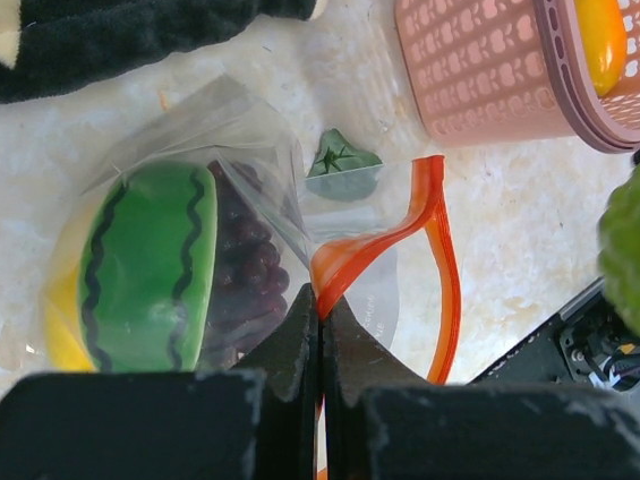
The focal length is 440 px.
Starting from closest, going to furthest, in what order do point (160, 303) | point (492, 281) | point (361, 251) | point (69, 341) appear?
point (361, 251) → point (160, 303) → point (69, 341) → point (492, 281)

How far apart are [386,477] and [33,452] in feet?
0.08

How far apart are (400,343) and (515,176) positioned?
8.37 inches

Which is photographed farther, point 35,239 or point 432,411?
point 35,239

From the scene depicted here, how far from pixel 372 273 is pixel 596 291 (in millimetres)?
302

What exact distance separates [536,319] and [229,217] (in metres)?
0.38

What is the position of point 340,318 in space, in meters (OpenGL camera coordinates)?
(0.005, -0.020, -0.112)

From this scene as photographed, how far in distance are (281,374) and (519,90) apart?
0.28 metres

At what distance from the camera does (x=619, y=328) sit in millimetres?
501

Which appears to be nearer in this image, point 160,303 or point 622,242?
point 622,242

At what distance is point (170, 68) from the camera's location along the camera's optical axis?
319mm

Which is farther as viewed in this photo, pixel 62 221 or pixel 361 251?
pixel 62 221

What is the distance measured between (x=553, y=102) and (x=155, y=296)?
0.818 feet

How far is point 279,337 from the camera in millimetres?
99

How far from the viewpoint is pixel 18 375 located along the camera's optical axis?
0.949 ft

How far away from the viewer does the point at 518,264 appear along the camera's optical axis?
463mm

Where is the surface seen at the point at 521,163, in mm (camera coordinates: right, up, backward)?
(210, 80, -459)

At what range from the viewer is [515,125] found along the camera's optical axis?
0.30 meters

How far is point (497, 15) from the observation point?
28.1 centimetres

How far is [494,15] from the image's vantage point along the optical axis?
11.18 inches

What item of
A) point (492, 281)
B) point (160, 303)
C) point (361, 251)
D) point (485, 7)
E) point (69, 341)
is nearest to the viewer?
point (361, 251)

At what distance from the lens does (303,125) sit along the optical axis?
1.186 feet

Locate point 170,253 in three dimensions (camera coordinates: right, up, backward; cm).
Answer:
(-7.5, -0.7, -22.2)
